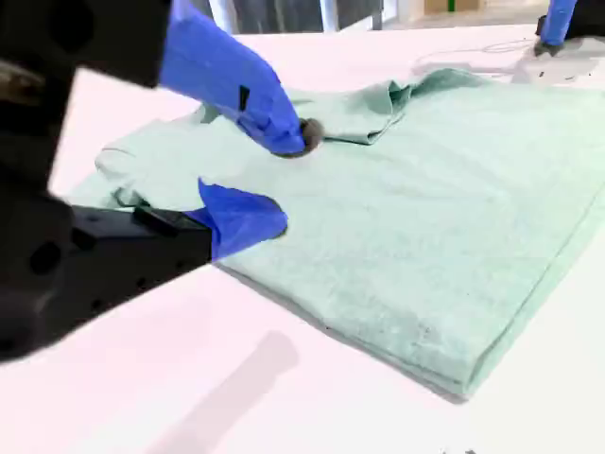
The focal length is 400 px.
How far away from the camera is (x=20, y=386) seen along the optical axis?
150 mm

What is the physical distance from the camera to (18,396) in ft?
0.48
